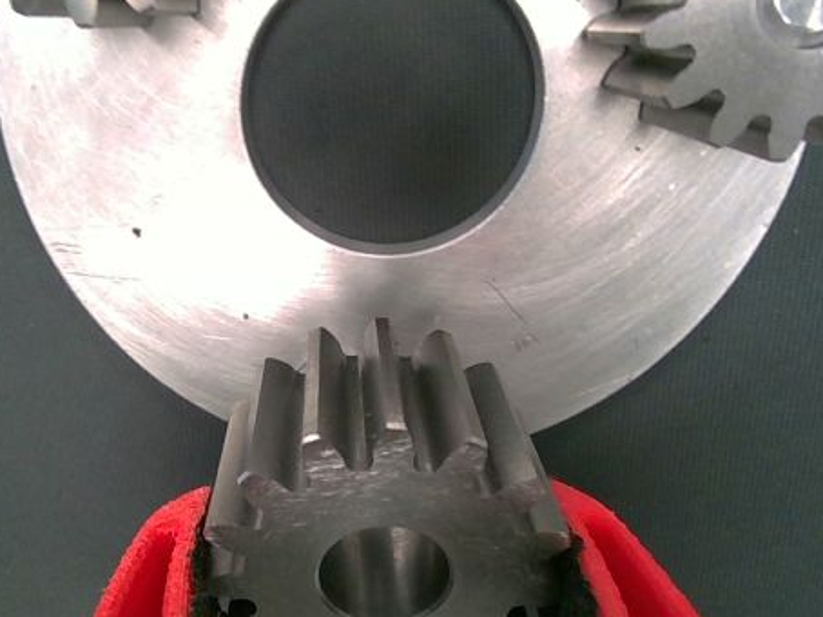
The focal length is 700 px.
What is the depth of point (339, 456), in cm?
7.4
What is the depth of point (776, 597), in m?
0.159
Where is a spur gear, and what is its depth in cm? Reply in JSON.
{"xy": [385, 521], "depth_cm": 7.7}
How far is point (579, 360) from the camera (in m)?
0.130
